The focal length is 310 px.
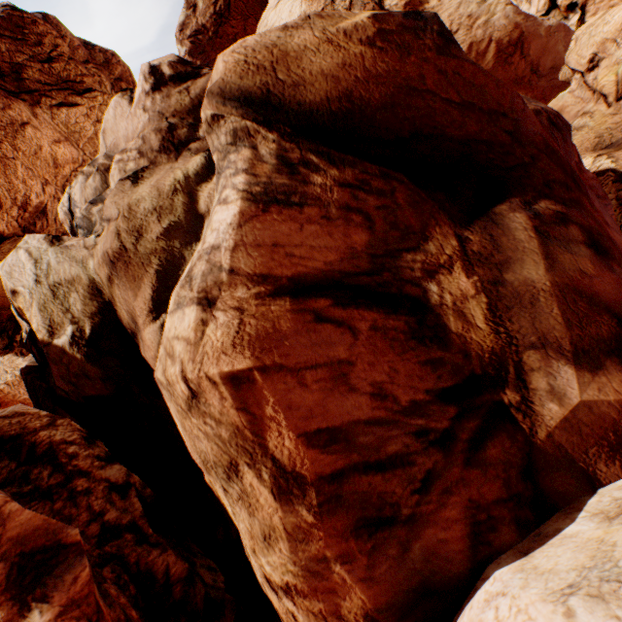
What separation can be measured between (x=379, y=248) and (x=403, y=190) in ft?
3.52

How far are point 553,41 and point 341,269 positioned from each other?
109ft

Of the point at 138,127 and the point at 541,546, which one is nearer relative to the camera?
the point at 541,546

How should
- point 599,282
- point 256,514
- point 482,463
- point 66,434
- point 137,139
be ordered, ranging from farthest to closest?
point 137,139 > point 66,434 > point 599,282 > point 482,463 > point 256,514

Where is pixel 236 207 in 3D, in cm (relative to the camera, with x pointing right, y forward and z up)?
(-104, 435, 145)

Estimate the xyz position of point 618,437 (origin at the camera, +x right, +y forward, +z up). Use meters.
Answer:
(4.10, 4.14, -1.69)

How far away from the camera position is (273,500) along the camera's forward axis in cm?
330

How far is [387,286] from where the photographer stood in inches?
186

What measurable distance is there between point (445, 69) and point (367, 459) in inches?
241

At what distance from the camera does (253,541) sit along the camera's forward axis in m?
3.52

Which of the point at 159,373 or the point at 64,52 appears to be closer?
the point at 159,373

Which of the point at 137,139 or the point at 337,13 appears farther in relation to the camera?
the point at 137,139

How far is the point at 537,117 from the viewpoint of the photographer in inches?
334

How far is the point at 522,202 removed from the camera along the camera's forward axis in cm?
516

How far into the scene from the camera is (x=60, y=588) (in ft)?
11.5

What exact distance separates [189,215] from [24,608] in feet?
18.8

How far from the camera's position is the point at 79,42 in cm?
2462

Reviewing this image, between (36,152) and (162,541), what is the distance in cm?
2596

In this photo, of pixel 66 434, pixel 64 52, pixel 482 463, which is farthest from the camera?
pixel 64 52

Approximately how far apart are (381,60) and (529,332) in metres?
4.78

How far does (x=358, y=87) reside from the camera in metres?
4.93

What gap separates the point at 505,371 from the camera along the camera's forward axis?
4.46 m

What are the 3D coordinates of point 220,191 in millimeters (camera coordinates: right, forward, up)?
(-1386, 4742, 1815)
